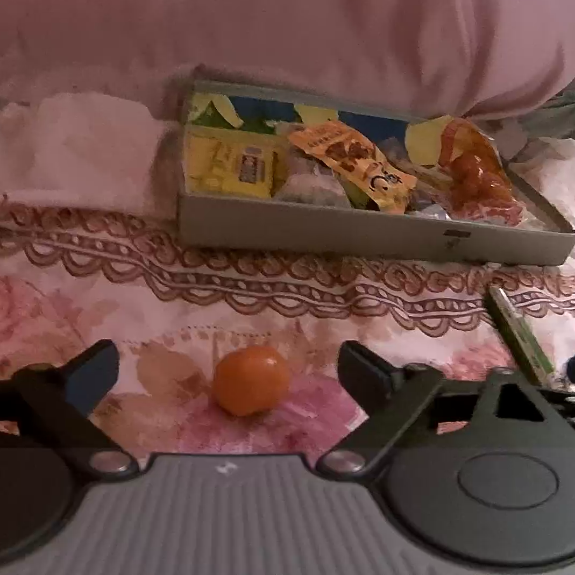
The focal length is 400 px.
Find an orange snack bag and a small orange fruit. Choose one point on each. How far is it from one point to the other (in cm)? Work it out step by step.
Orange snack bag: at (353, 156), depth ~ 28.1 cm
Small orange fruit: at (251, 379), depth ~ 15.7 cm
Difference across the image ~ 14.7 cm
Depth difference = 28.1 - 15.7 = 12.4 cm
Total distance = sqrt(difference across the image**2 + depth difference**2) = sqrt(14.7**2 + 12.4**2) = 19.2 cm
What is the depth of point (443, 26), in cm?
38.2
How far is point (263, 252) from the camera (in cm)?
24.9
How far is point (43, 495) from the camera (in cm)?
4.8
